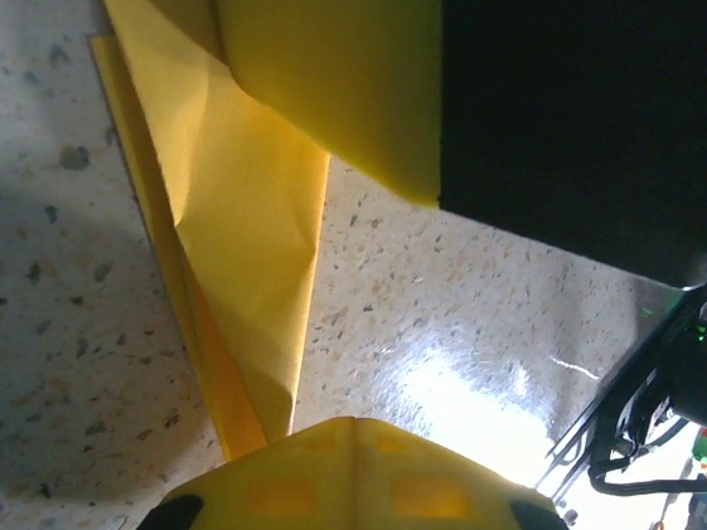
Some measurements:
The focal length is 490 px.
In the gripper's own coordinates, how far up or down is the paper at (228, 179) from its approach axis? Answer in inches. 2.0 up
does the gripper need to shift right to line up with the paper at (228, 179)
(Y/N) N
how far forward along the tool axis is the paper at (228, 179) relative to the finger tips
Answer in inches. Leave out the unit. 0.3
